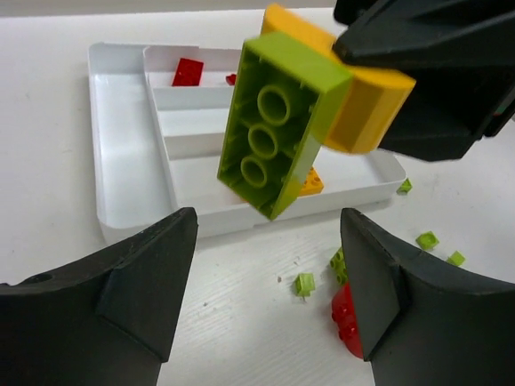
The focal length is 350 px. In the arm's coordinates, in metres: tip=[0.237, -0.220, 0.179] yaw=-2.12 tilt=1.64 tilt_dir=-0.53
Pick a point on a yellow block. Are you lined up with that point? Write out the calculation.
Yellow block: at (378, 92)
Going straight down, the gripper lands at: (272, 215)
Error right in the picture ≈ 0.023 m
Error up in the picture ≈ 0.010 m
Picture right, in the arm's axes = (cos(yaw), sin(yaw)) = (cos(-2.12), sin(-2.12)) = (-0.522, -0.853)
Picture up, in the arm's axes = (-sin(yaw), cos(yaw)) = (0.853, -0.522)
Move = error right × picture right + error up × picture up = 0.023 × (-0.522, -0.853) + 0.010 × (0.853, -0.522) = (-0.003, -0.025) m
Target = tip + move = (0.237, -0.220) + (-0.003, -0.025) = (0.234, -0.245) m
Length of the move = √((-0.003)² + (-0.025)²) = 0.025 m
Lined up (within 0.02 m)? 0.025 ≥ 0.02, so no
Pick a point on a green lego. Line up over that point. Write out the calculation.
Green lego: at (291, 90)
Going straight down, the gripper lands at: (272, 215)
Error right in the picture ≈ -0.007 m (measured in the arm's xy plane; from this camera angle, the point appears right of the landing spot)
Error up in the picture ≈ 0.009 m
Picture right, in the arm's axes = (cos(yaw), sin(yaw)) = (cos(-2.12), sin(-2.12)) = (-0.522, -0.853)
Picture up, in the arm's axes = (-sin(yaw), cos(yaw)) = (0.853, -0.522)
Move = error right × picture right + error up × picture up = -0.007 × (-0.522, -0.853) + 0.009 × (0.853, -0.522) = (0.011, 0.001) m
Target = tip + move = (0.237, -0.220) + (0.011, 0.001) = (0.248, -0.219) m
Length of the move = √(0.011² + 0.001²) = 0.011 m
Already lined up (within 0.02 m)? 0.011 < 0.02, so yes
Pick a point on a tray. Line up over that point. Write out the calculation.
Tray: at (156, 132)
Going straight down, the gripper lands at: (272, 215)
Error right in the picture ≈ -0.104 m
Error up in the picture ≈ 0.205 m
Picture right, in the arm's axes = (cos(yaw), sin(yaw)) = (cos(-2.12), sin(-2.12)) = (-0.522, -0.853)
Picture up, in the arm's axes = (-sin(yaw), cos(yaw)) = (0.853, -0.522)
Move = error right × picture right + error up × picture up = -0.104 × (-0.522, -0.853) + 0.205 × (0.853, -0.522) = (0.229, -0.018) m
Target = tip + move = (0.237, -0.220) + (0.229, -0.018) = (0.466, -0.238) m
Length of the move = √(0.229² + (-0.018)²) = 0.230 m
Already lined up (within 0.02 m)? 0.230 ≥ 0.02, so no
